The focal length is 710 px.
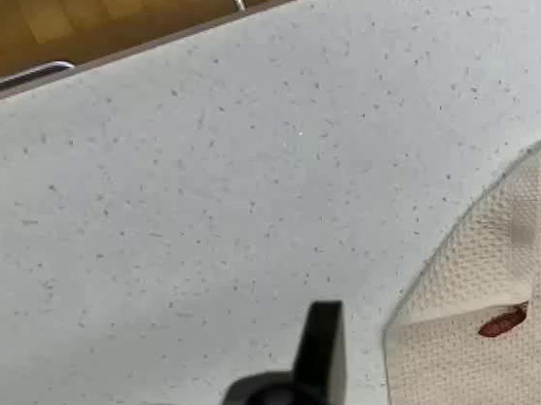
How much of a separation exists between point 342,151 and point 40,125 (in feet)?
0.494

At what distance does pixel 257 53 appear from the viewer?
1.221 feet

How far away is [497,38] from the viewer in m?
0.376

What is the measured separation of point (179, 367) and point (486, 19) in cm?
26.4

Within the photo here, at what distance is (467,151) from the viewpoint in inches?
15.62

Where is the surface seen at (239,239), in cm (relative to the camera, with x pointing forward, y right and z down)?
(40.5, -1.6, 2.1)

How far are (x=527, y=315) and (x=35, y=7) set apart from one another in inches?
39.12

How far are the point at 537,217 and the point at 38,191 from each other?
0.911ft

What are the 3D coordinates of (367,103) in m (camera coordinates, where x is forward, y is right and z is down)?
(0.384, 0.052, -0.054)

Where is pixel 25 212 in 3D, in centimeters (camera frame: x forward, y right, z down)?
(39.3, -12.2, 0.6)

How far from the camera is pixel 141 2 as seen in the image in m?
1.207

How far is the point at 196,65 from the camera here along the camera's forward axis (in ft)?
1.221

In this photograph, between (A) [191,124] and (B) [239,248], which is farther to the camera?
(B) [239,248]

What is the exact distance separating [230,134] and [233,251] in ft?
0.218

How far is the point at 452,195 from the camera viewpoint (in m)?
0.406

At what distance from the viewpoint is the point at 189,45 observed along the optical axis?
369 mm

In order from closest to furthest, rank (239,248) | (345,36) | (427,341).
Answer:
(345,36), (239,248), (427,341)

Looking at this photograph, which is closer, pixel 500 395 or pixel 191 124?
pixel 191 124

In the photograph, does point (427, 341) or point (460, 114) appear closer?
point (460, 114)

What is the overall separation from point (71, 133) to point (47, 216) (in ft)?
0.152

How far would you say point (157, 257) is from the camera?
405 mm

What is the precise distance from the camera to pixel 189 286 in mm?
412

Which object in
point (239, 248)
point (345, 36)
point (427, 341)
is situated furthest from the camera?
point (427, 341)
